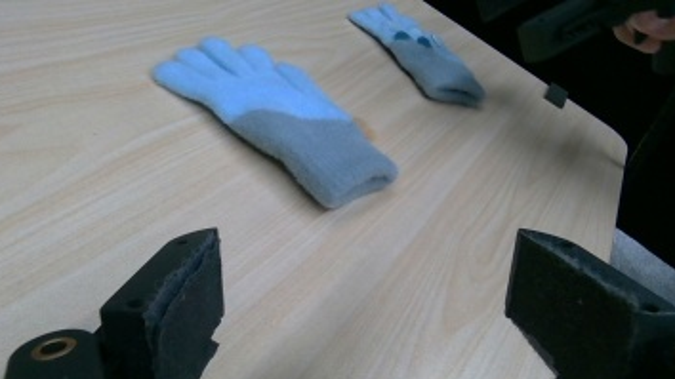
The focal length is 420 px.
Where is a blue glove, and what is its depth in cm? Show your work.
Position in the image: (258, 92)
Endpoints: (191, 47), (381, 189)
Span in pixels = √((381 − 191)² + (189 − 47)²) = 237 px
Real span ≈ 13.4 cm
Distance = focal length × real span / span in pixels = 420 × 13.4 / 237 = 23.7 cm
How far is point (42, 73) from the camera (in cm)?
18.9
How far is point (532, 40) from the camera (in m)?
0.232
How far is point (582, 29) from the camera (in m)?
0.227
